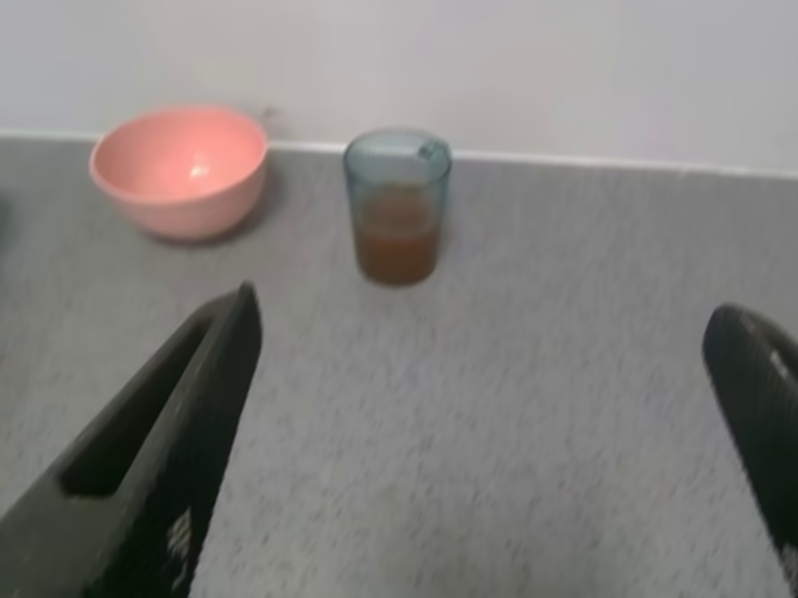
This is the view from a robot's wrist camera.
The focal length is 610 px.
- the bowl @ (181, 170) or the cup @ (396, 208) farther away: The bowl.
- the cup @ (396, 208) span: 13.1 cm.
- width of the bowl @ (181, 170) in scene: 14.6 cm.
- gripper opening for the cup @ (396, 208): 7.5 cm.
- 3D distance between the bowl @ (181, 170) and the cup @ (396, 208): 24.7 cm.
